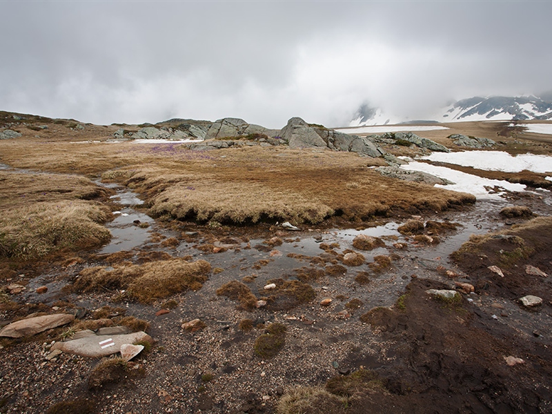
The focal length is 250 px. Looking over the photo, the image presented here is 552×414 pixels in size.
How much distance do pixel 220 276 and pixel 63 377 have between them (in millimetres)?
6845

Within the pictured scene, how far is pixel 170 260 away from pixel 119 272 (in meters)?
2.45

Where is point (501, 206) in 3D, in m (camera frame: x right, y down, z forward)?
(25.12, -0.03, 26.49)

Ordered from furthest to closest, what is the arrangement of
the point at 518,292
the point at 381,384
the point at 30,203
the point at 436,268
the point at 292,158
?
the point at 292,158 > the point at 30,203 > the point at 436,268 > the point at 518,292 > the point at 381,384

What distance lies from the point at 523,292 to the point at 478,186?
97.5ft

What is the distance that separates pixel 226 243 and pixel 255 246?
2.06 meters

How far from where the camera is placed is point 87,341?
840 cm

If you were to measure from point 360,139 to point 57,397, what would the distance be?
257 ft

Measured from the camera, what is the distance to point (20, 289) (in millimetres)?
11607

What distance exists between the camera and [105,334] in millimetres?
8823

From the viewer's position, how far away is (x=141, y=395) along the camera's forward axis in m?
6.85

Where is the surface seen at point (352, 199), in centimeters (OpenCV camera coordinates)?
(836, -85, 2656)

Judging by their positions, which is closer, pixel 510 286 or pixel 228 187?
pixel 510 286

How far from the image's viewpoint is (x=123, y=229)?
779 inches

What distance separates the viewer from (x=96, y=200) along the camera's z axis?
89.1 ft

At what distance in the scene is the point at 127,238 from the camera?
1813cm

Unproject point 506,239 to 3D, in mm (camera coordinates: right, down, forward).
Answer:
(15110, 2099, 15582)

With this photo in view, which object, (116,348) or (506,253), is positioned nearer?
(116,348)

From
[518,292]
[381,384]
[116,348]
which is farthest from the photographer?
[518,292]

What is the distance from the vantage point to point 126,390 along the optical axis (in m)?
6.95

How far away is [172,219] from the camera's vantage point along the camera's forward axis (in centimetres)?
2223

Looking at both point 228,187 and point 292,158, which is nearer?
point 228,187

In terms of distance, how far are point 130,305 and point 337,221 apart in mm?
16338
